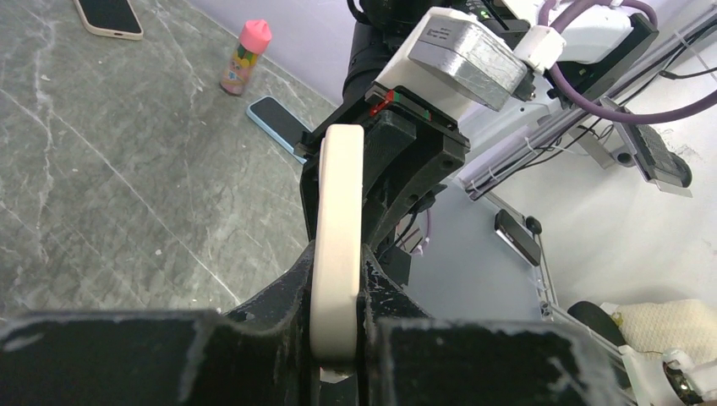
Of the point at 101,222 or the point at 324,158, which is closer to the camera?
the point at 324,158

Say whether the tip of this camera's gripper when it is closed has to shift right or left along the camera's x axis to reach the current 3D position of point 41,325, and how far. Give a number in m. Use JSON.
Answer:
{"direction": "left", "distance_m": 0.024}

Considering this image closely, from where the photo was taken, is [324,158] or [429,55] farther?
[429,55]

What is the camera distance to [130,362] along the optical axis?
3.2 centimetres

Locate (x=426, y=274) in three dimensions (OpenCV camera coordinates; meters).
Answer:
(0.124, 0.124, 0.655)

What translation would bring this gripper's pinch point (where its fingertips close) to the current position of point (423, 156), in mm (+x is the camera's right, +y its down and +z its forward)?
(45, -46, 69)

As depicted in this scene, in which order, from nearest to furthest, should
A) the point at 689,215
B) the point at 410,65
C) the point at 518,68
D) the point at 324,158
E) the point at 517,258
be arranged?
the point at 324,158
the point at 518,68
the point at 410,65
the point at 517,258
the point at 689,215

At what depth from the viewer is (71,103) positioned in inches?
17.61

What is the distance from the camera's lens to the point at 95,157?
0.428m

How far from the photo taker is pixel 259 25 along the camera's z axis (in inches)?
21.50

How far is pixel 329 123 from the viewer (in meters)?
0.237

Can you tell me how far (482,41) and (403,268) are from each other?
49.9 centimetres

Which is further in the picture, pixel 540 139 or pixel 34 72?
pixel 540 139

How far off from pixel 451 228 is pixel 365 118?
61.5cm

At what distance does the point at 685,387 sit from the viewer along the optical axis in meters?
0.792

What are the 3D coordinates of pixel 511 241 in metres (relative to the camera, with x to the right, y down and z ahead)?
(0.378, 0.089, 0.892)

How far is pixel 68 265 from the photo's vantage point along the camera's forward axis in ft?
1.165

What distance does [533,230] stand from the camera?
1002 mm

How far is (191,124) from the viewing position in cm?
53.8

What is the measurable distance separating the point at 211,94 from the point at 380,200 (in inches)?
18.85

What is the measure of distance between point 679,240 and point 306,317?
162.9 centimetres

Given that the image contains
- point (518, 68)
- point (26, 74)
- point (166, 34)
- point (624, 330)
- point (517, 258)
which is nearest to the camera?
point (518, 68)

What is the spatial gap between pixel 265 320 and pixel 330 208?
0.119ft

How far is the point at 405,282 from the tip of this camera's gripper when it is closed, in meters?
0.480

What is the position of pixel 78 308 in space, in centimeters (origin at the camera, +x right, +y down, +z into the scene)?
(-26.4, 9.7, 34.1)

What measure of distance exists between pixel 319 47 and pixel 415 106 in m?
0.634

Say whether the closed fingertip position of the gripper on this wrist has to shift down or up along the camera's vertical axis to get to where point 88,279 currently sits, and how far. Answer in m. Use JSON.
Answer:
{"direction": "down", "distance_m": 0.056}
